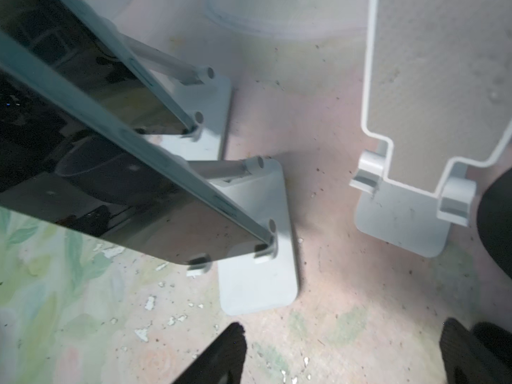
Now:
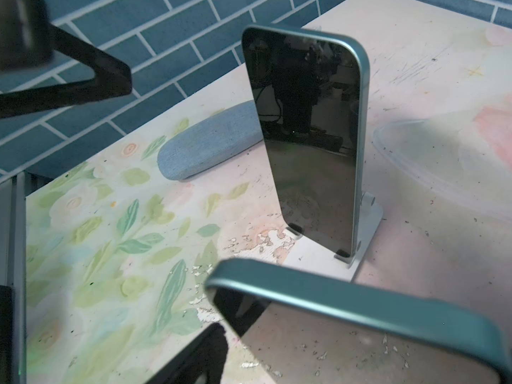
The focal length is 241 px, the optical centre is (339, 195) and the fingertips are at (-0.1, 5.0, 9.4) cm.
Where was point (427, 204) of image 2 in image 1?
[272, 54]
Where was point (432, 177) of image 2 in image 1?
[271, 24]
